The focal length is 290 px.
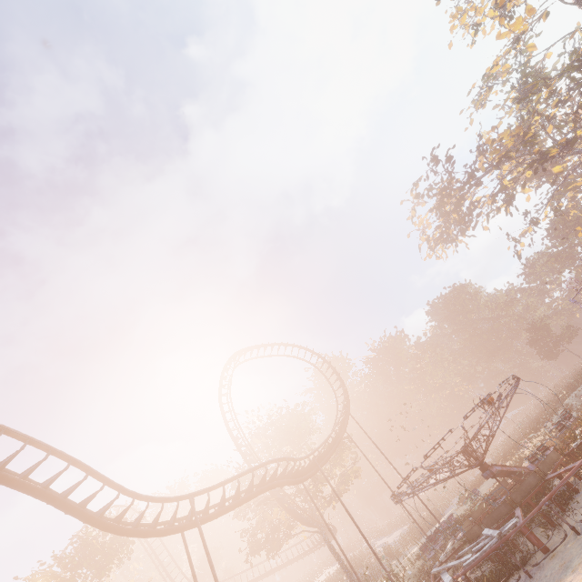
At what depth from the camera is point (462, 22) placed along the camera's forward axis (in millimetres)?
37031

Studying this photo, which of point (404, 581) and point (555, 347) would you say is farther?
point (555, 347)

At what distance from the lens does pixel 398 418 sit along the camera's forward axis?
215ft

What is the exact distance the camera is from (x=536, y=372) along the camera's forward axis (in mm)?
65875

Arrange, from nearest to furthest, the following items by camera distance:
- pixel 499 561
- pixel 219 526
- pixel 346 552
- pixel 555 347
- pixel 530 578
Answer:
pixel 530 578
pixel 499 561
pixel 555 347
pixel 346 552
pixel 219 526

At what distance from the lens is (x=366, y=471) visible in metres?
68.0

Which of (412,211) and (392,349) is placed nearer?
(412,211)

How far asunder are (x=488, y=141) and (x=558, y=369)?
2035 inches

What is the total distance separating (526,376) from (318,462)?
67.4 metres

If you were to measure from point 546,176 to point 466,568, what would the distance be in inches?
2519

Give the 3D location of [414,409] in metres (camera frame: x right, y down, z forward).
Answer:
(33.69, 32.45, 79.56)

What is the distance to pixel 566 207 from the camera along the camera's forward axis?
48.8 metres

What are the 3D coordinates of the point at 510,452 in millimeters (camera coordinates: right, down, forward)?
(21674, 15930, 28719)

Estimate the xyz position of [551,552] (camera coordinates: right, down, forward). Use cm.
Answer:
(808, 811, 902)

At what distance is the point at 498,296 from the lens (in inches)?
2734

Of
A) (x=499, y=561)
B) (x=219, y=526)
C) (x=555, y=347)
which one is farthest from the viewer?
(x=219, y=526)

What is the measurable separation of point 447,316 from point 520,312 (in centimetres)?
1360

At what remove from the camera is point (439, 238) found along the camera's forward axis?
126ft

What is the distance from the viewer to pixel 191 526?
14.6 m

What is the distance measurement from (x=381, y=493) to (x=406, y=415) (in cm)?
1926

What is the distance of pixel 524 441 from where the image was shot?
54.4ft

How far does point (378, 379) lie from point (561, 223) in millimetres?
50105

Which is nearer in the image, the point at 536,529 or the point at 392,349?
the point at 536,529
